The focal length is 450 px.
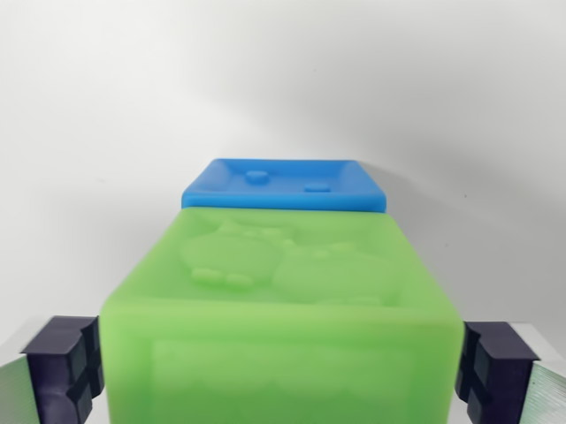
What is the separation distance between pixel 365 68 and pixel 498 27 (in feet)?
0.15

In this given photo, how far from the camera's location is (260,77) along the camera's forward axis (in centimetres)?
15.8

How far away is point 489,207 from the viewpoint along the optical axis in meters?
0.17

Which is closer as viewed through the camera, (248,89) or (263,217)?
(263,217)

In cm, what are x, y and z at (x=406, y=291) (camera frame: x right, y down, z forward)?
(2.0, 1.3, 7.7)

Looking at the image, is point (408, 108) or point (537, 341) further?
point (408, 108)

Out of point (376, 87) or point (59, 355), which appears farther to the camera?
point (376, 87)

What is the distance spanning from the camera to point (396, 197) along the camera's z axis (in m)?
0.17

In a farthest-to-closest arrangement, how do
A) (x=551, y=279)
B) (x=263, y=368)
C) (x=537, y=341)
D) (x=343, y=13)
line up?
1. (x=551, y=279)
2. (x=343, y=13)
3. (x=537, y=341)
4. (x=263, y=368)

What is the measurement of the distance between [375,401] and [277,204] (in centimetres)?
5.7

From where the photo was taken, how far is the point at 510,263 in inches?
6.98

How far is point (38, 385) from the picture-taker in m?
0.09

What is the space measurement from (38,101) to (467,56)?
0.15m

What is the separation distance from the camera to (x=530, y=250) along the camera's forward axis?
0.18m

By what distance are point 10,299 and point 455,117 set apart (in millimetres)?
187

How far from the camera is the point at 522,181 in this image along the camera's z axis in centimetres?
16.8

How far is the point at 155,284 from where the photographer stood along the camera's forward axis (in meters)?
0.07

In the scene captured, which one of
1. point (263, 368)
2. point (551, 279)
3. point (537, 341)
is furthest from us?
point (551, 279)

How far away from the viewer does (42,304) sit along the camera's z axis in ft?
0.60

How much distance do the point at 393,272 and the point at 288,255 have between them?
0.02 meters

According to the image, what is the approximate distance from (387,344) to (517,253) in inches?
5.12

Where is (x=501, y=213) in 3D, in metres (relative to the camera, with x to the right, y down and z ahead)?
(0.081, 0.000, 0.171)

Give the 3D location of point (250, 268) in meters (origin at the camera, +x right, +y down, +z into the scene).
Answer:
(-0.007, 0.010, 0.081)
